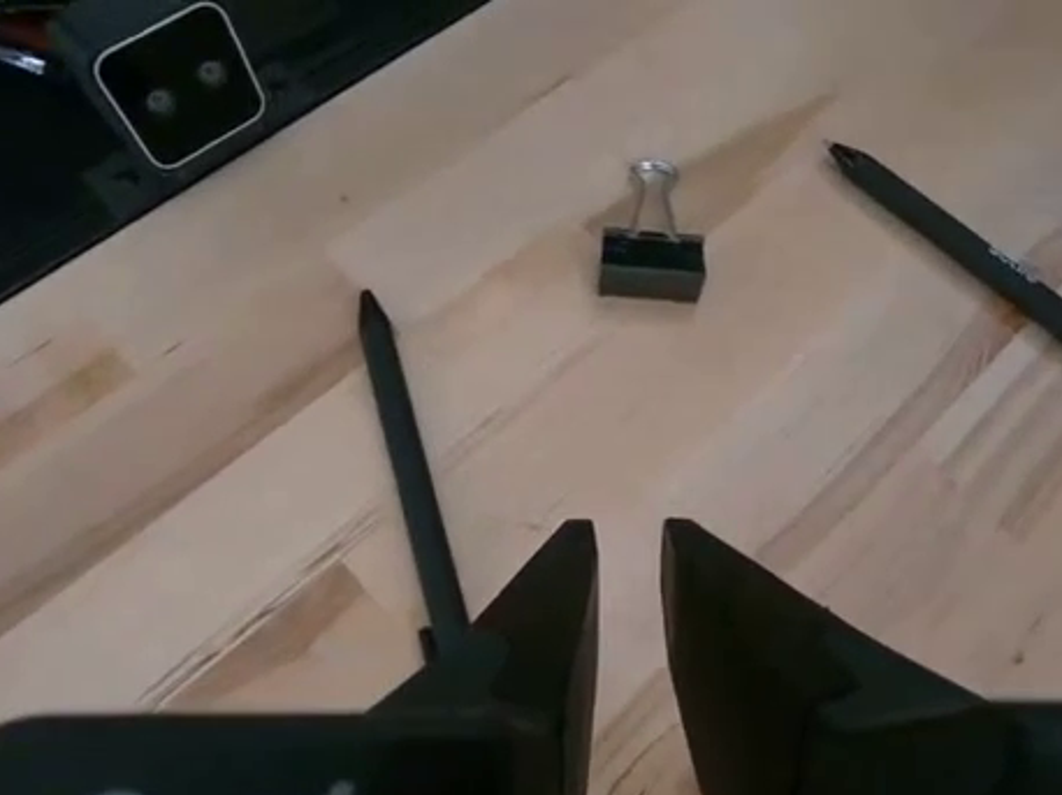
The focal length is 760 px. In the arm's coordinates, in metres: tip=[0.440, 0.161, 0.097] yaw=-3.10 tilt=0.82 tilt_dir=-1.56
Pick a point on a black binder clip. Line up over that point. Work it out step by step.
Black binder clip: at (650, 251)
Where the gripper would land: (593, 654)
Gap right in the image ~ 0.018 m
Gap up in the image ~ 0.119 m
Image right, in the arm's axes = (cos(yaw), sin(yaw)) = (cos(-3.10), sin(-3.10)) = (-0.999, -0.042)
Image up, in the arm's axes = (-sin(yaw), cos(yaw)) = (0.042, -0.999)
Move = gap right * image right + gap up * image up = 0.018 * (-0.999, -0.042) + 0.119 * (0.042, -0.999) = (-0.013, -0.120) m
Goal = tip + move = (0.440, 0.161) + (-0.013, -0.120) = (0.427, 0.041) m
Length of the move = sqrt((-0.013)**2 + (-0.120)**2) = 0.121 m
Already lined up (within 0.02 m)? 0.121 >= 0.02, so no
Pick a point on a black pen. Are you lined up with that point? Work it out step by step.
Black pen: at (399, 464)
Where the gripper would land: (593, 654)
Gap right in the image ~ -0.054 m
Gap up in the image ~ 0.050 m
Image right, in the arm's axes = (cos(yaw), sin(yaw)) = (cos(-3.10), sin(-3.10)) = (-0.999, -0.042)
Image up, in the arm's axes = (-sin(yaw), cos(yaw)) = (0.042, -0.999)
Move = gap right * image right + gap up * image up = -0.054 * (-0.999, -0.042) + 0.050 * (0.042, -0.999) = (0.056, -0.048) m
Goal = tip + move = (0.440, 0.161) + (0.056, -0.048) = (0.496, 0.113) m
Length of the move = sqrt(0.056**2 + (-0.048)**2) = 0.074 m
Lined up (within 0.02 m)? 0.074 >= 0.02, so no
